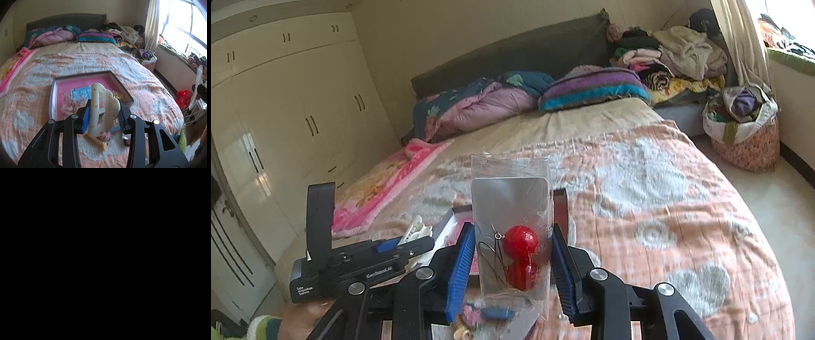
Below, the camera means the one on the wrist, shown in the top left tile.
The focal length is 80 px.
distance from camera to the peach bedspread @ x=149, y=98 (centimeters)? 35.2 centimeters
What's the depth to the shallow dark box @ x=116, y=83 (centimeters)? 39.3 centimeters
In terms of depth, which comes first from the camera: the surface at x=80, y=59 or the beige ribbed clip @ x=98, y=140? the beige ribbed clip @ x=98, y=140
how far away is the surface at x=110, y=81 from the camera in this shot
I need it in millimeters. 414 millimeters
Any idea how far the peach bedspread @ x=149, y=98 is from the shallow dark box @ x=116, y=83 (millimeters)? 188 millimeters
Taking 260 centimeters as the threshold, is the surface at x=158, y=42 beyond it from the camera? no
